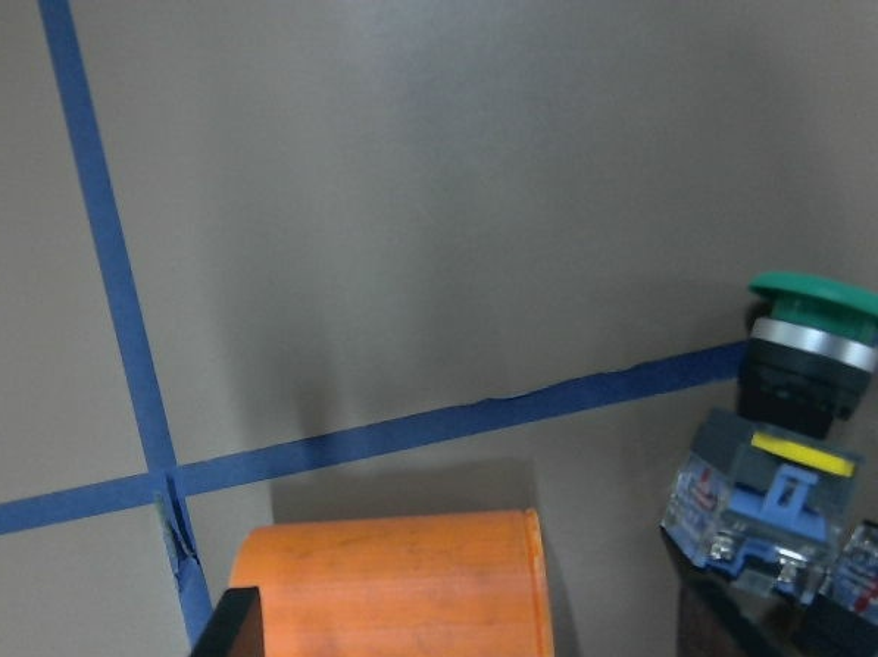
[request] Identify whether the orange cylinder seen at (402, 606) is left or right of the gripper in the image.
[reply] For the orange cylinder seen at (402, 606), it's left.
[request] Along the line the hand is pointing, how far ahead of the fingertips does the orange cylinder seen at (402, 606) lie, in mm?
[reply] Approx. 7 mm.
